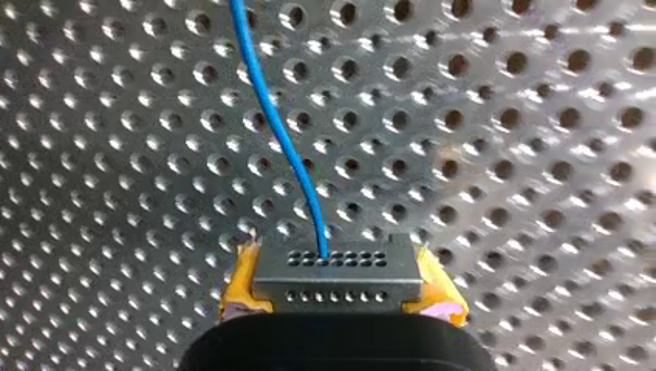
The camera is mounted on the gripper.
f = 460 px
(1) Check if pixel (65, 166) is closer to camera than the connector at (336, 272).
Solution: No
